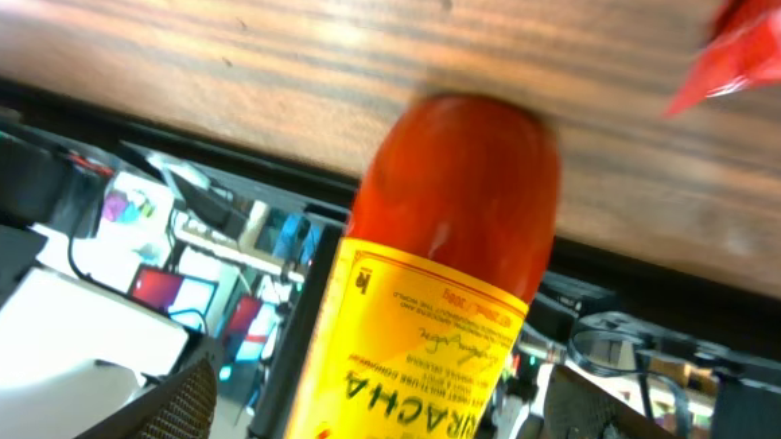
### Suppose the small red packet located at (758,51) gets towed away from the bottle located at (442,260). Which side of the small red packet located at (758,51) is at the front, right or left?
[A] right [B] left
A

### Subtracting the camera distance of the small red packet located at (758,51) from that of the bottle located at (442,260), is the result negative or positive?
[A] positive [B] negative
A

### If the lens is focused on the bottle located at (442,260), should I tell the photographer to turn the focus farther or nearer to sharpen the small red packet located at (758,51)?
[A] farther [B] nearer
B

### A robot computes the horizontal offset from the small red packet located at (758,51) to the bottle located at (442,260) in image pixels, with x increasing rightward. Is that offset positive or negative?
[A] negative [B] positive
A

